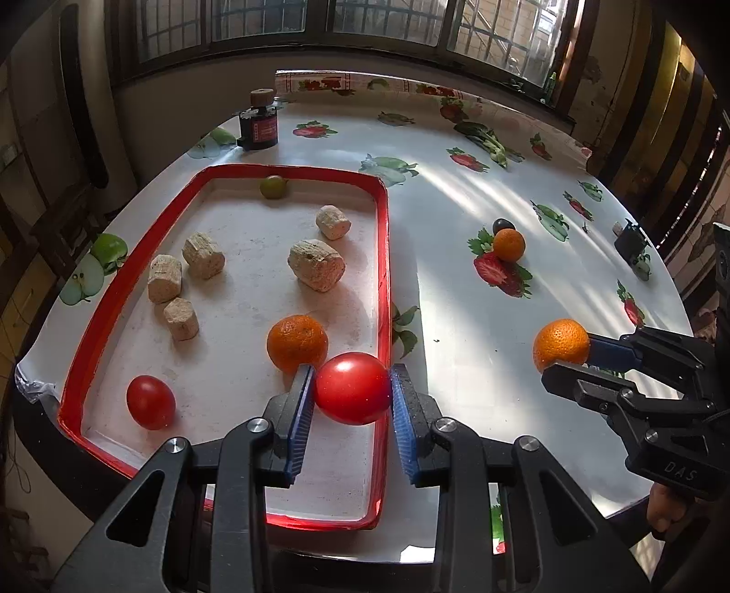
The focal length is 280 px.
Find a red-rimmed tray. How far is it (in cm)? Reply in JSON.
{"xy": [386, 256], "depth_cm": 20.8}
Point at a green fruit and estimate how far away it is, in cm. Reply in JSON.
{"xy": [273, 187], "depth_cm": 27.1}
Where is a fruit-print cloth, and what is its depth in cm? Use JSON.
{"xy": [456, 228], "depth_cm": 28.8}
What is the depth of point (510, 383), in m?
0.19
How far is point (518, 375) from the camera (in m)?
0.19
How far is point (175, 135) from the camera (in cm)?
130.4
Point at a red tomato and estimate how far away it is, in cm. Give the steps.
Position in the image: (352, 388)
Endpoints: (352, 351), (352, 425)
Apparent size = 425 - 351 = 74 px
Real size: about 3.0 cm
Distance from the camera = focal length * real size / apparent size = 280 * 3.0 / 74 = 11.4 cm
